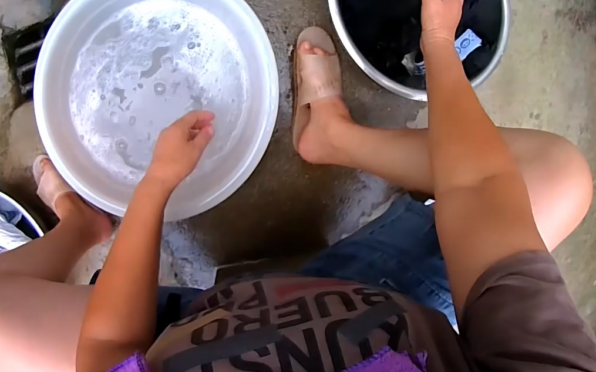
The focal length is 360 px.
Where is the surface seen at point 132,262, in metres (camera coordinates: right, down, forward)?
(-0.183, 0.090, 0.370)

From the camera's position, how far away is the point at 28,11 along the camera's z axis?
607 mm

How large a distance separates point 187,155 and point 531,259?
0.405 metres

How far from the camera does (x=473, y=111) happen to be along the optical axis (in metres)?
0.357

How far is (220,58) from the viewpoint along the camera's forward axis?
56.2cm

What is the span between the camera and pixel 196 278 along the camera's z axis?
2.511ft

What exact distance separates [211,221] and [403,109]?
46.3 cm

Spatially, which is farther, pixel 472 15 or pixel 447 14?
pixel 472 15

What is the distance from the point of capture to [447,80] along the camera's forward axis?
0.399 metres

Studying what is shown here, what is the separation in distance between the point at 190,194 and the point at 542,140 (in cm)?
53.3

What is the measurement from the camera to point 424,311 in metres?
0.273

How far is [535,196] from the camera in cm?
32.0

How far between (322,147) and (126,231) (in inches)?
14.21

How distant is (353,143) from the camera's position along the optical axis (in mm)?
591

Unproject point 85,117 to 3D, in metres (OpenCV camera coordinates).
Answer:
(-0.368, -0.111, 0.545)

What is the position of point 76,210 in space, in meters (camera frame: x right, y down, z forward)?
(-0.455, 0.061, 0.649)

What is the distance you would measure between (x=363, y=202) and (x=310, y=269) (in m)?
0.292

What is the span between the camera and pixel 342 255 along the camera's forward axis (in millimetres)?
482

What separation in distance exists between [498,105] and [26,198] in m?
1.156
